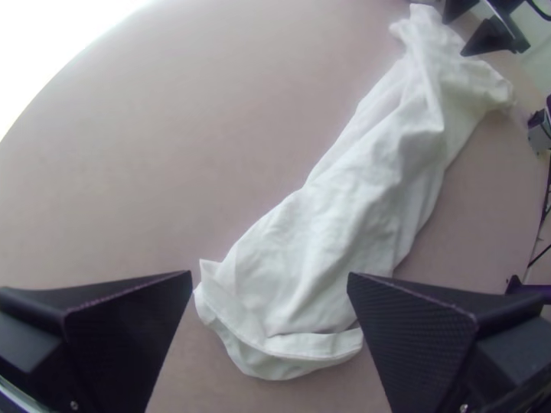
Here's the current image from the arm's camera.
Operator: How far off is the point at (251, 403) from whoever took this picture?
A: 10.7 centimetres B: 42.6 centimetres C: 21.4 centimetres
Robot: C
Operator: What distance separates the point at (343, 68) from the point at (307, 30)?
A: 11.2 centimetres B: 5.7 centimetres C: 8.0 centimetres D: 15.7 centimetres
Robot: C
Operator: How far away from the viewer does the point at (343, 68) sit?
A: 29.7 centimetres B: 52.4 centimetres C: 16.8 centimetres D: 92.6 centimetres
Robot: A
